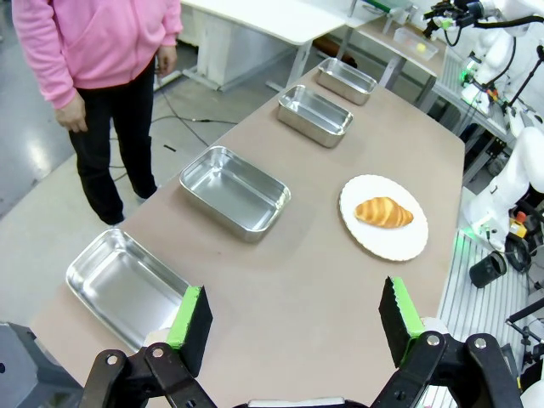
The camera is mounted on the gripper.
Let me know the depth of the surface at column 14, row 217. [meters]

1.279 meters

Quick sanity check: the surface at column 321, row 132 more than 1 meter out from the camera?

no

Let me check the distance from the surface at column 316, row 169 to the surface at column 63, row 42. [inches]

27.4 inches

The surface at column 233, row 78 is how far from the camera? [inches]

86.8 inches

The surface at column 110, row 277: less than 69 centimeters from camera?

yes

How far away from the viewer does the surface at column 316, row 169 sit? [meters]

0.697 meters

